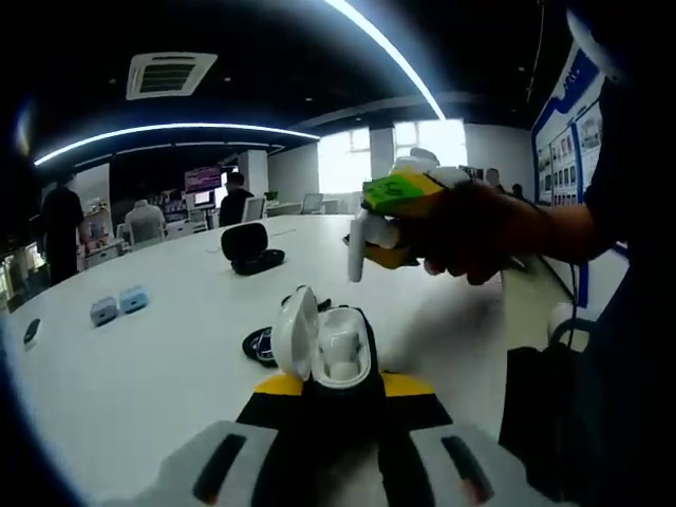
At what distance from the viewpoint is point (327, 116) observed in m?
4.020

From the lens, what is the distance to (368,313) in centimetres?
19.8

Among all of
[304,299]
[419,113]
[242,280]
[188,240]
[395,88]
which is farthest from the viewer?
[419,113]

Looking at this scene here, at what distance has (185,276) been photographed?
0.319 m

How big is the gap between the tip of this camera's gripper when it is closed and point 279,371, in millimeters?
43

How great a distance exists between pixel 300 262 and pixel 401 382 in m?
0.294

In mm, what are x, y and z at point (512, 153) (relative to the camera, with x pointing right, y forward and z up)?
(3327, 2991, 2208)

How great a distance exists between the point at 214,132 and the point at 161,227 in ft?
10.437

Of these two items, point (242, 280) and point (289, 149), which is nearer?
point (242, 280)

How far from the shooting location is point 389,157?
174.44 inches

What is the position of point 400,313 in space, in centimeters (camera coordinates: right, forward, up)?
(5.2, 19.3, -4.2)

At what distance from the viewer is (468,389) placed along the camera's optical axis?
102 millimetres

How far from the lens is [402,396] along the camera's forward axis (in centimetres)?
7.6

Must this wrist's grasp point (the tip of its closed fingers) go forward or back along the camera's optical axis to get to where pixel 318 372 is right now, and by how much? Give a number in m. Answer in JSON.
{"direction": "back", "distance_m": 0.046}

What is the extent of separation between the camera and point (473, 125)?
3.266m

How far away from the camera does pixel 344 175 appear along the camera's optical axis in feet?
17.056

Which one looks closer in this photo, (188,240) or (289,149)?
(188,240)

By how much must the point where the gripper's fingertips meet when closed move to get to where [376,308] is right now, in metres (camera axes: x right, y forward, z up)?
(0.034, 0.080, 0.011)

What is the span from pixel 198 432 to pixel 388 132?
17.425 ft

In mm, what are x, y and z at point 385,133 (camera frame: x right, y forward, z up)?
(944, 4308, 2980)

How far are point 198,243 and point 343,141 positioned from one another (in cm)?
533.0

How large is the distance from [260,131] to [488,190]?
5.654 m

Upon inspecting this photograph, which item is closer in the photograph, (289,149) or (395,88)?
(395,88)

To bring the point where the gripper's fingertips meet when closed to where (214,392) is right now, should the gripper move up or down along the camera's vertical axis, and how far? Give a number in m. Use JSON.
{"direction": "down", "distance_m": 0.028}

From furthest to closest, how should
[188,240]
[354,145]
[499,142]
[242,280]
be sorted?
[354,145] → [499,142] → [188,240] → [242,280]

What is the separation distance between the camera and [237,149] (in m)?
5.193
